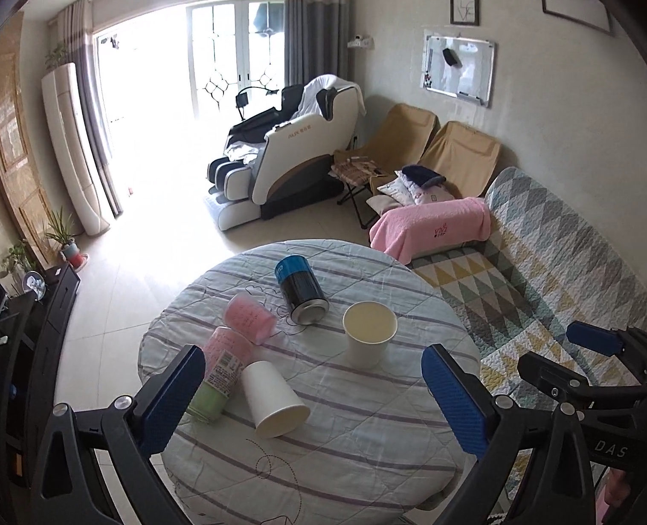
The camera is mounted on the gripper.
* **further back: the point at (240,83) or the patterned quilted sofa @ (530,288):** The point at (240,83).
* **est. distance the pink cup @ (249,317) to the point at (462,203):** 114cm.
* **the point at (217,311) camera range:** 44cm.
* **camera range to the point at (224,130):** 239cm.
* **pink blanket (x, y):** (432,228)
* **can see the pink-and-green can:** Yes.
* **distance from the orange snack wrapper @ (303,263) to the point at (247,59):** Orange snack wrapper not found.
